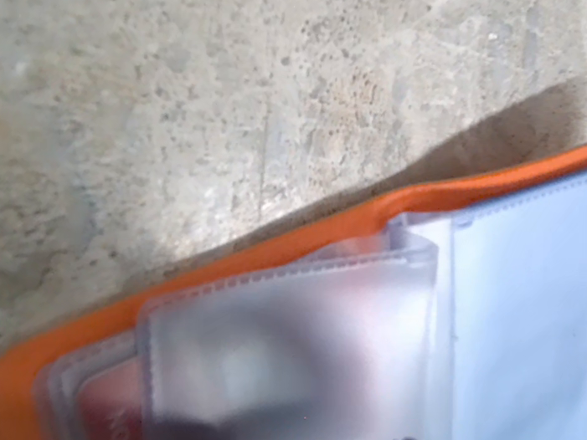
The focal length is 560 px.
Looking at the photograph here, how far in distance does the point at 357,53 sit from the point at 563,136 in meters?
0.077

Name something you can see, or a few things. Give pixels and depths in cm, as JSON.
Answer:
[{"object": "card holder", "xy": [20, 399], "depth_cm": 8.4}, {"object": "frosted sleeve leaf", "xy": [298, 338], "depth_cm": 10.2}, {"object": "red card", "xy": [112, 424], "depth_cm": 9.1}]

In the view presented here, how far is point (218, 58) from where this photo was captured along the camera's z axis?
0.086 meters

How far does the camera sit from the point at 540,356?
136 millimetres

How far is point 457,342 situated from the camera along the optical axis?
12.2 centimetres

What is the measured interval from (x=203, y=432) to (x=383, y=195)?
5.1 cm

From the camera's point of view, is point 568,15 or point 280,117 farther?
point 568,15

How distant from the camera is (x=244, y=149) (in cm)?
9.4

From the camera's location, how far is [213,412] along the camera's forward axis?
9.8 cm

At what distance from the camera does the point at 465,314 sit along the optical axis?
12.0cm

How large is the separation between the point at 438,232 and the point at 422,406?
1.42 inches

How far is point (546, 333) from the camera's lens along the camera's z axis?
0.439 feet

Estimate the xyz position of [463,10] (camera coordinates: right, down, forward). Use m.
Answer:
(0.036, -0.041, 0.113)

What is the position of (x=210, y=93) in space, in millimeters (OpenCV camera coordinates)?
(-13, -19, 87)

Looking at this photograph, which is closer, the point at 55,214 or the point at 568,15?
the point at 55,214

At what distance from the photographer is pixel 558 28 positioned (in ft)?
0.436

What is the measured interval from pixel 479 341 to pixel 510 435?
1.22 inches

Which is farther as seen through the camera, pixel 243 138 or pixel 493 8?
pixel 493 8
